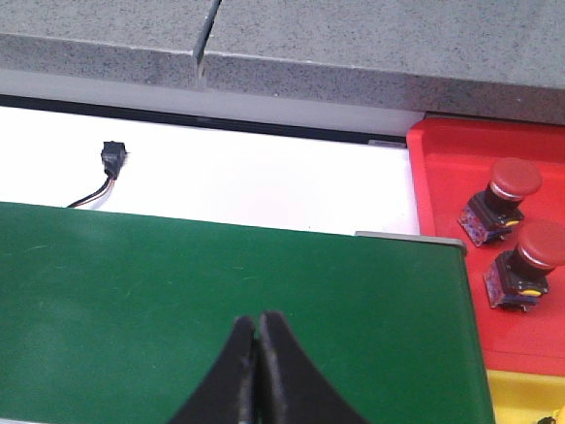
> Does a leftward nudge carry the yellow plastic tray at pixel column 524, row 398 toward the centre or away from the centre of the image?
Toward the centre.
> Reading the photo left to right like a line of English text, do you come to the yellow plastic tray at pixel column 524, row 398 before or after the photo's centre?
After.
